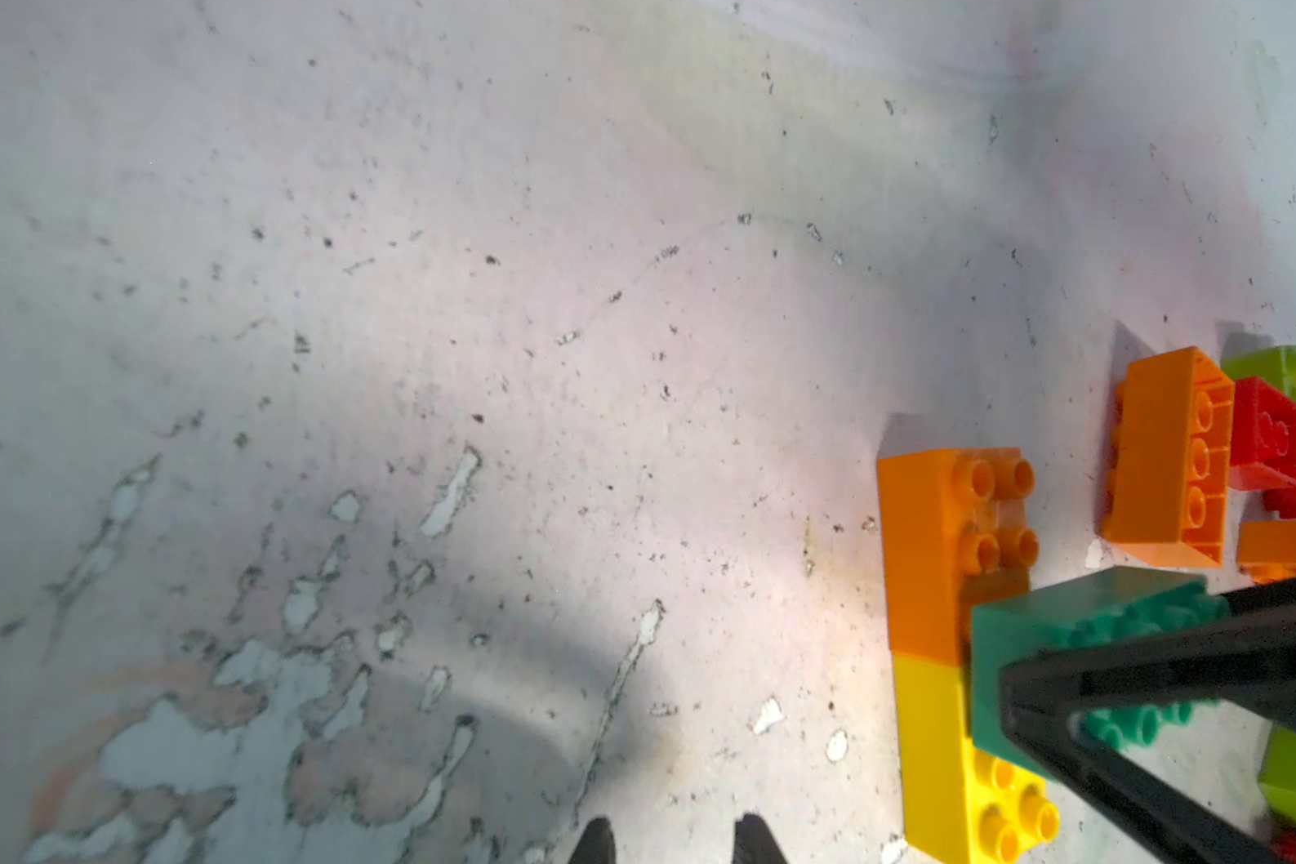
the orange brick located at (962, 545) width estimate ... 0.038 metres.
